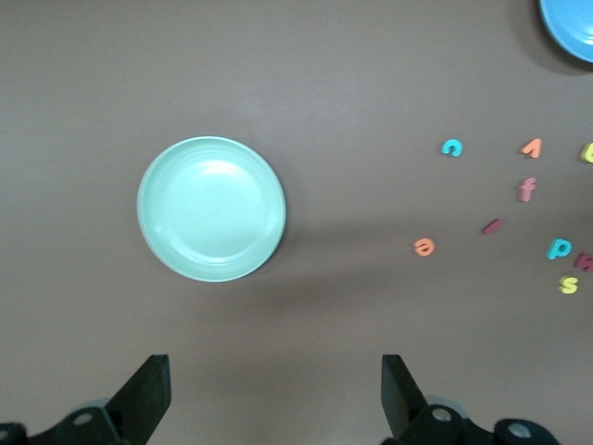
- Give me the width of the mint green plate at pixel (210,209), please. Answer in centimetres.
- 19.9 cm
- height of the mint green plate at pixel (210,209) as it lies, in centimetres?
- 2.2 cm
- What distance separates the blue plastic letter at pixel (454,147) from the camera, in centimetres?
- 48.7 cm
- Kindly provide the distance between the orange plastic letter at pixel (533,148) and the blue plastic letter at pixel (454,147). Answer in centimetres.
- 10.7 cm
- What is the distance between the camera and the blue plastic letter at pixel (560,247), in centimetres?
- 51.1 cm
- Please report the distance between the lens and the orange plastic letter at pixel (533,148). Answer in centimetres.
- 48.4 cm
